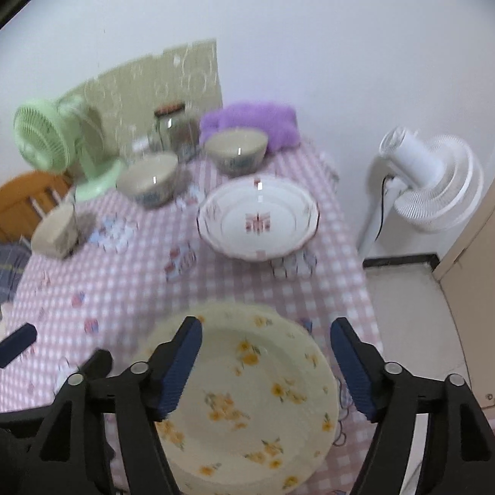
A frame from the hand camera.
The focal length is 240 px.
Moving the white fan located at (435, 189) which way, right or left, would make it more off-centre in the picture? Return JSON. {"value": "right"}
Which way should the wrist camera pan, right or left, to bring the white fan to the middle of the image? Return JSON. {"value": "right"}
